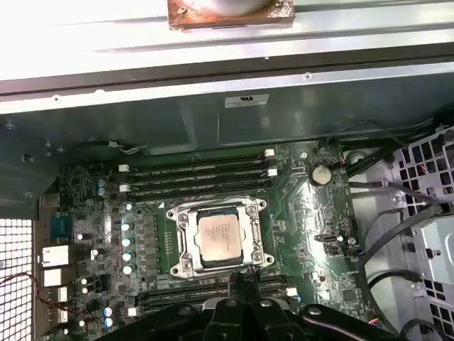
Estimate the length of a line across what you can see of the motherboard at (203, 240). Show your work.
Actual span ≈ 30.6 cm
Endpoints: (46, 252), (357, 229)
Span in pixels = sqrt((357 - 46)^2 + (252 - 229)^2) = 312 px
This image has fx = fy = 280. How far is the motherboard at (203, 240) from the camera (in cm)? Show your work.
Distance = focal length * actual span / span in pixels = 280 * 30.6 / 312 = 27.5 cm
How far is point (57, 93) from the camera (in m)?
0.198
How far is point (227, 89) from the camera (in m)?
0.189
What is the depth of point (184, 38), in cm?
19.9
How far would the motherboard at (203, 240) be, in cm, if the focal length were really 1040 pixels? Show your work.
Distance = focal length * actual span / span in pixels = 1040 * 30.6 / 312 = 102.0 cm
